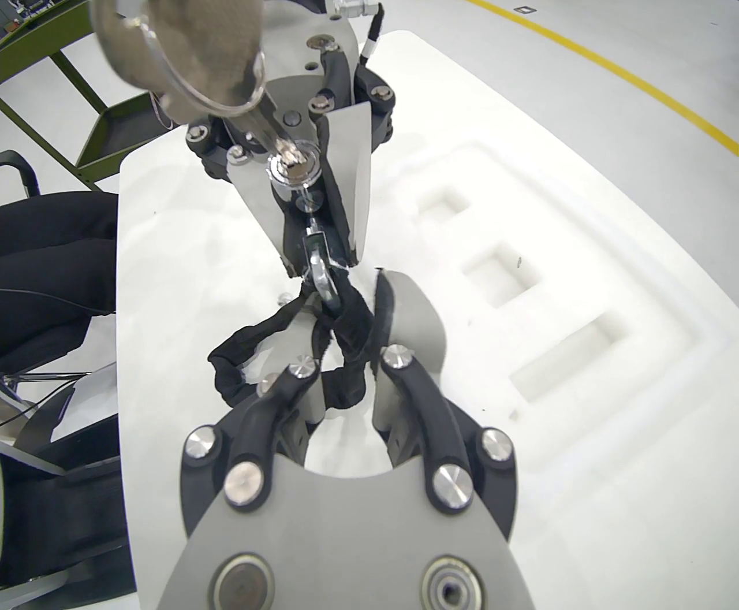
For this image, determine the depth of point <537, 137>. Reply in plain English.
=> 32.0 centimetres from the camera.
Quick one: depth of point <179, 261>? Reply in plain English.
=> About 35.7 centimetres from the camera.
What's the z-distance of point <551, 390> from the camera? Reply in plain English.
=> 19.6 centimetres, roughly.
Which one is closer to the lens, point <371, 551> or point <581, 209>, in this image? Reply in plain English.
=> Point <371, 551>, I think.
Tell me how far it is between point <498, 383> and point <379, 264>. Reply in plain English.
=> roughly 14.0 centimetres
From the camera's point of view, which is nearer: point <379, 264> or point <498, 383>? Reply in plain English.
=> Point <498, 383> is the nearer one.
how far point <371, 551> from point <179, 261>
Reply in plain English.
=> Just about 40.0 centimetres.
